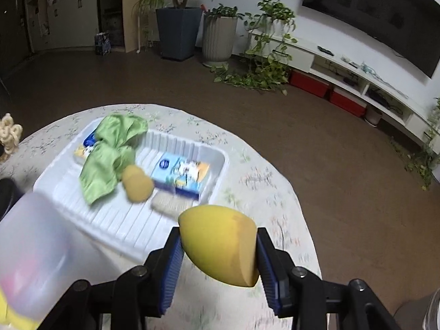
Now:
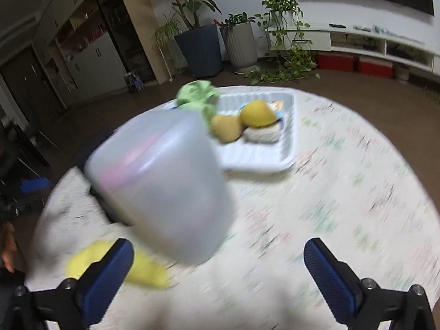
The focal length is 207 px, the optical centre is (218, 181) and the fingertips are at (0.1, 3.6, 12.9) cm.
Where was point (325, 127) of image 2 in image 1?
[249, 208]
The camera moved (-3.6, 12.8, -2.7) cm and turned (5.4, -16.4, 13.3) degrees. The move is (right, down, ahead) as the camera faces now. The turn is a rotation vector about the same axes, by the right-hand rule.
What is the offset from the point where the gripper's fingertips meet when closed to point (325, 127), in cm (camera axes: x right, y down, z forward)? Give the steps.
Match in image 1: (249, 208)
Lens distortion: too large to triangulate
Depth ≈ 28.0 cm
Right of the camera ≈ 16.5 cm
Down from the camera ≈ -8.3 cm
From the fingertips = (right, down, depth) - fingertips = (16.5, -8.3, 28.0) - (0.1, 3.6, 12.9) = (16.4, -11.9, 15.1) cm
Would the fingertips close on that exact spot? no
